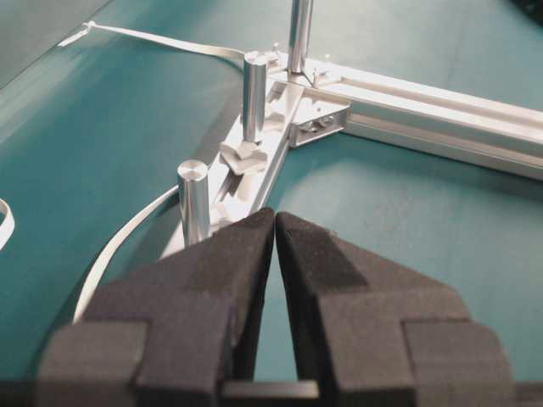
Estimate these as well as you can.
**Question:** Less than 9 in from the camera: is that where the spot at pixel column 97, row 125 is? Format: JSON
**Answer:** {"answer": false}

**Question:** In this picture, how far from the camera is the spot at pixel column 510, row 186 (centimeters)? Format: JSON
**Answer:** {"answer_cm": 33.3}

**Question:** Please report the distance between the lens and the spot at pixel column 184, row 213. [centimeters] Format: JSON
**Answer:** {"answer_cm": 22.3}

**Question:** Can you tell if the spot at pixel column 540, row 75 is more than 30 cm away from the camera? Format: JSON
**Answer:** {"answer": true}

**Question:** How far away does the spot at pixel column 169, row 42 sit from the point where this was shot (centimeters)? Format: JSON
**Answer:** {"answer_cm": 41.9}

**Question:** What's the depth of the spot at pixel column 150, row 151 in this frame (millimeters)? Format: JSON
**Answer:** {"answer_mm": 335}

